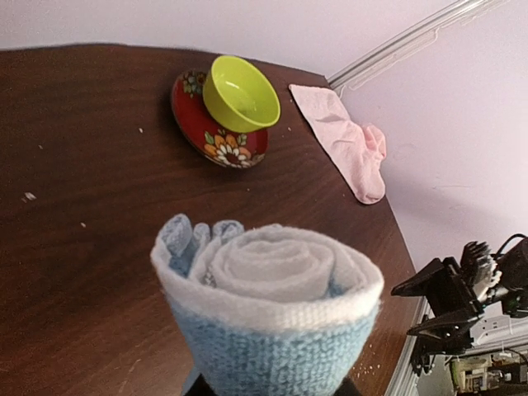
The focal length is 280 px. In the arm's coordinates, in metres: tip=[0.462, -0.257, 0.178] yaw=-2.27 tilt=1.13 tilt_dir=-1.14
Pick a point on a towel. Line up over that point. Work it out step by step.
Towel: pixel (286, 325)
Where the gripper would land: (140, 341)
Gap right in the image ≈ -0.032 m, ignoring height (the point only appears right of the landing spot because of the viewpoint)
Gap up in the image ≈ 0.005 m
Image right, in the arm's axes = (cos(yaw), sin(yaw)) = (cos(-2.27), sin(-2.27)) = (-0.644, -0.765)
Image up, in the arm's axes = (-sin(yaw), cos(yaw)) = (0.765, -0.644)
Move = gap right × image right + gap up × image up = -0.032 × (-0.644, -0.765) + 0.005 × (0.765, -0.644) = (0.024, 0.021) m
Goal = tip + move = (0.462, -0.257) + (0.024, 0.021) = (0.486, -0.236) m
Length of the move = √(0.024² + 0.021²) = 0.032 m
Lined up before moving (within 0.02 m)? 0.032 ≥ 0.02, so no
